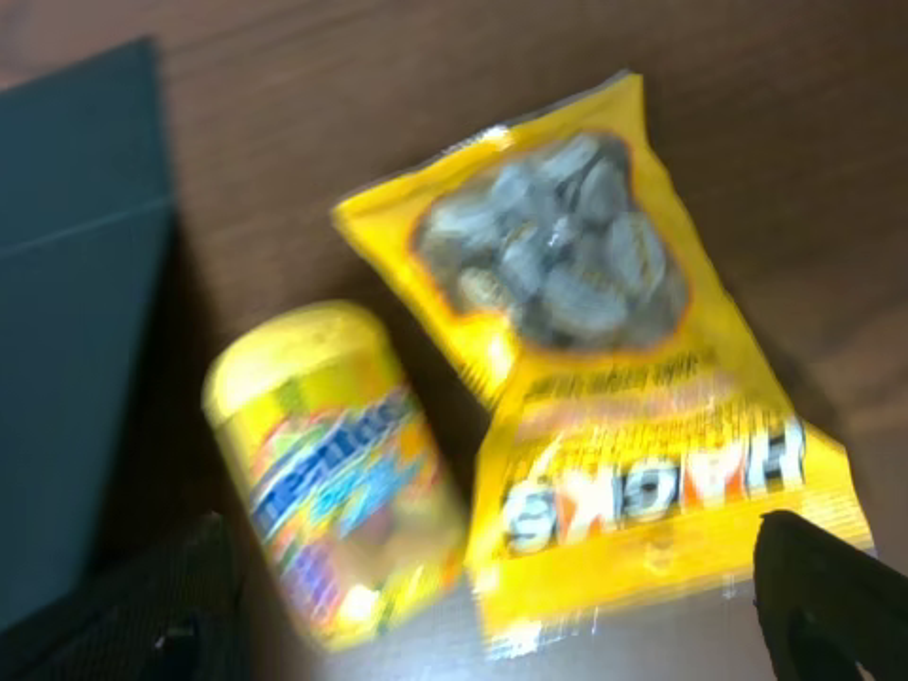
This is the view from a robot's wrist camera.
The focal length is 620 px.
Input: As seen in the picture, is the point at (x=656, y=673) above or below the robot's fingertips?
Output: below
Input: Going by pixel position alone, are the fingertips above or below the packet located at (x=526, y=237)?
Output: below
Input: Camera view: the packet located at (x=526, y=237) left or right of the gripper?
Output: right
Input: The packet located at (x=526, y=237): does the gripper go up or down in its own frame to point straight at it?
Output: up
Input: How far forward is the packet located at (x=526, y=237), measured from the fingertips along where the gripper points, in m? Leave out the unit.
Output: 0.104
